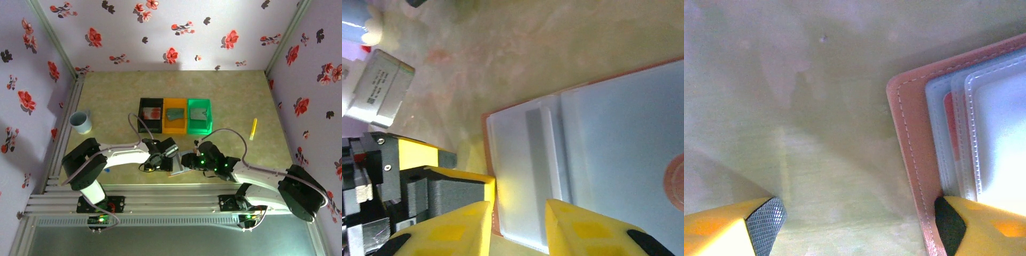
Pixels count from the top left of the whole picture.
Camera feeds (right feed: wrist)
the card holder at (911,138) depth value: 8 centimetres
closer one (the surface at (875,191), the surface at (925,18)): the surface at (925,18)
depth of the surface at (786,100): 8 centimetres
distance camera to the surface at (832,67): 7 centimetres
